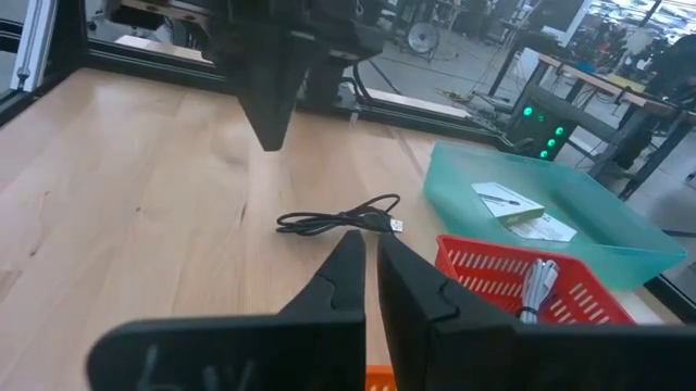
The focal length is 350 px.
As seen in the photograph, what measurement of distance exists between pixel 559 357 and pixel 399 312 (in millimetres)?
46

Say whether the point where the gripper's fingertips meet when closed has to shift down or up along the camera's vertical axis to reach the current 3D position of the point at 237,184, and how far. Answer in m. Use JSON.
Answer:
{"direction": "up", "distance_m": 0.032}

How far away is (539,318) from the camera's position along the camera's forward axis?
12.87 inches

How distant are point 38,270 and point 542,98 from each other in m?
4.132

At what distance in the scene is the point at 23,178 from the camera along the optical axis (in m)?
0.294

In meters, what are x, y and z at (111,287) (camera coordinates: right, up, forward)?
(-0.161, -0.062, 0.238)

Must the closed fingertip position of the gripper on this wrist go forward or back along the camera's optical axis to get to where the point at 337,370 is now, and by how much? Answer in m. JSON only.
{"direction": "back", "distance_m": 0.073}

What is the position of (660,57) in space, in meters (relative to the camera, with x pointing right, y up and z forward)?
(2.769, 1.236, 3.086)

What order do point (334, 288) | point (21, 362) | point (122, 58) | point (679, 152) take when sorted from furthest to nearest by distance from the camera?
point (679, 152), point (122, 58), point (21, 362), point (334, 288)

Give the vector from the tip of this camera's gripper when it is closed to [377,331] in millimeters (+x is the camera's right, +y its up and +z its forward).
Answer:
(13, -85, 160)

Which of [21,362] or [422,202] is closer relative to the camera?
[21,362]

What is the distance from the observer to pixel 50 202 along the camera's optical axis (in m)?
0.281

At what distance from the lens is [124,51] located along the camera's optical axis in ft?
1.721

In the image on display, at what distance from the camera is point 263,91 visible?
230 mm

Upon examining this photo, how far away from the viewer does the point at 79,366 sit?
194 millimetres

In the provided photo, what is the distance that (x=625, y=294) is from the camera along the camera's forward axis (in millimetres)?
407

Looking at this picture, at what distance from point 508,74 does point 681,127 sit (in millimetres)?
1719

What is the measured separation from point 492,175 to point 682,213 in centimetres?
409.7

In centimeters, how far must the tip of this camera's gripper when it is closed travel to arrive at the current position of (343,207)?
28.3

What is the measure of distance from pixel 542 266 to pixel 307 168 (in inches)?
10.79

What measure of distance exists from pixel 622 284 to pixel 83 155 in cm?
59.7

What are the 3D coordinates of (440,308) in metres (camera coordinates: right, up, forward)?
(0.017, -0.020, 0.063)

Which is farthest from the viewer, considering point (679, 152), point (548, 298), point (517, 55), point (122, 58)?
point (517, 55)

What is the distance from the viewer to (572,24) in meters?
3.615

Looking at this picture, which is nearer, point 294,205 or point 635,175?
point 294,205

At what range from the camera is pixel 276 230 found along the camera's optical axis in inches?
12.95

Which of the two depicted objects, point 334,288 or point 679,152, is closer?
point 334,288
